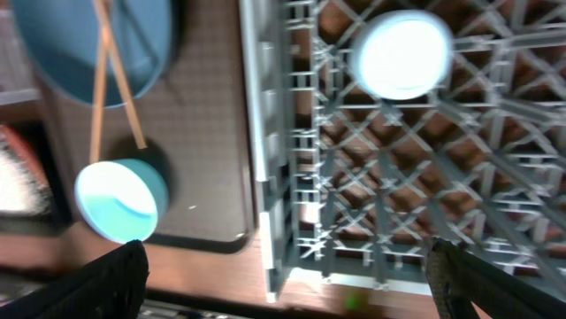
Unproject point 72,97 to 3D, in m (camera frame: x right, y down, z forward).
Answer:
(-0.246, -0.071, 0.336)

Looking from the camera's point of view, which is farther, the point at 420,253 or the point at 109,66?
the point at 109,66

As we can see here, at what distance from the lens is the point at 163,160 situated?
1.288 ft

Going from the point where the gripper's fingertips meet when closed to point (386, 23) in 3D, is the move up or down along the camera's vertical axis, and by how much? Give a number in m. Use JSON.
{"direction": "up", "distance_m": 0.122}

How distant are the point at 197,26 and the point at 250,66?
0.143 meters

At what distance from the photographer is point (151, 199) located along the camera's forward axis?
0.362 meters

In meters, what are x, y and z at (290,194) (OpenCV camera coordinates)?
(0.012, 0.043, 0.339)

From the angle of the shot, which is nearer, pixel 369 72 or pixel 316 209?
pixel 369 72

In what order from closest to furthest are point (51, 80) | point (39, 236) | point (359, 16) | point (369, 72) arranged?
point (369, 72)
point (359, 16)
point (51, 80)
point (39, 236)

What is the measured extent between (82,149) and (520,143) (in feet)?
1.777

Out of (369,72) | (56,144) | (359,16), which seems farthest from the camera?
(56,144)

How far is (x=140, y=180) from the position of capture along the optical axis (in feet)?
1.170

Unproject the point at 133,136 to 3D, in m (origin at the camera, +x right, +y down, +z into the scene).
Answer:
(-0.202, -0.030, 0.392)

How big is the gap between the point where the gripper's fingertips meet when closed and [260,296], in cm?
38.4

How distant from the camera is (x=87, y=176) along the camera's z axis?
37.9cm

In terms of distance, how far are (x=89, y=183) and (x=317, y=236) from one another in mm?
314

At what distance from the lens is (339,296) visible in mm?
401

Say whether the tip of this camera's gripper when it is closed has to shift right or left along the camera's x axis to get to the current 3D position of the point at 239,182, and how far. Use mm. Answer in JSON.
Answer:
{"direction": "left", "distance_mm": 53}

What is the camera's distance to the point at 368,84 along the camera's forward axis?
0.203 meters

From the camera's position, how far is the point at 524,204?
28.6cm

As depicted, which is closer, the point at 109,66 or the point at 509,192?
the point at 509,192

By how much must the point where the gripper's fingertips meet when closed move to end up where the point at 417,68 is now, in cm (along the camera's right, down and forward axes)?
(9.1, -9.4, 9.3)

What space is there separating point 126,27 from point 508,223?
0.472 meters

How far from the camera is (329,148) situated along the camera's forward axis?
0.324 metres

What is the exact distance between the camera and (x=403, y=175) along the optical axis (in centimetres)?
30.6

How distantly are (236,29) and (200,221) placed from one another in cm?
26.1

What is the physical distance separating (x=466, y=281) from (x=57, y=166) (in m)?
0.525
